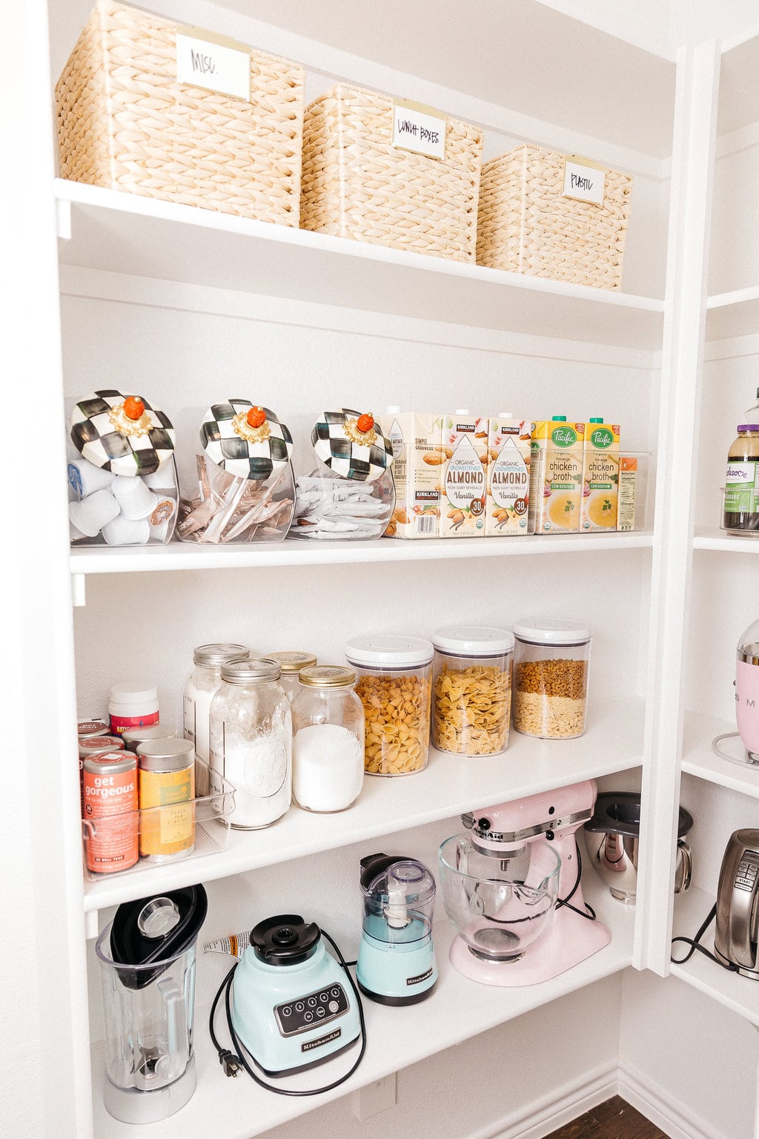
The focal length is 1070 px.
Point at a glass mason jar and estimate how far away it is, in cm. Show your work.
Position in the image: (252, 741)
Edges: (247, 661), (259, 827)
Apparent size = sqrt((259 - 247)^2 + (827 - 661)^2) = 166 px
Real size: about 23.6 cm
Distance from the camera = focal length * real size / apparent size = 1070 * 23.6 / 166 = 152.1 cm
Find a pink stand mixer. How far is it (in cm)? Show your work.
Position in the image: (521, 888)
Edges: (503, 984), (537, 795)
Apparent size = sqrt((537 - 503)^2 + (984 - 795)^2) = 192 px
Real size: about 33.5 cm
Distance from the camera = focal length * real size / apparent size = 1070 * 33.5 / 192 = 186.7 cm
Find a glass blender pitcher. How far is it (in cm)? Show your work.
Position in the image: (150, 1005)
Edges: (141, 1121), (157, 898)
Apparent size = sqrt((157 - 141)^2 + (1121 - 898)^2) = 224 px
Real size: about 31.3 cm
Distance from the camera = focal length * real size / apparent size = 1070 * 31.3 / 224 = 149.5 cm
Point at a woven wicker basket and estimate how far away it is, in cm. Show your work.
Position in the image: (387, 179)
Edges: (303, 133), (476, 227)
Apparent size = sqrt((476 - 303)^2 + (227 - 133)^2) = 197 px
Real size: about 27.9 cm
Distance from the camera = focal length * real size / apparent size = 1070 * 27.9 / 197 = 151.5 cm
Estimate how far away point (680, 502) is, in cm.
176.4
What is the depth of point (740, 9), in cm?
203.8
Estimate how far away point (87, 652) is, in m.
1.58
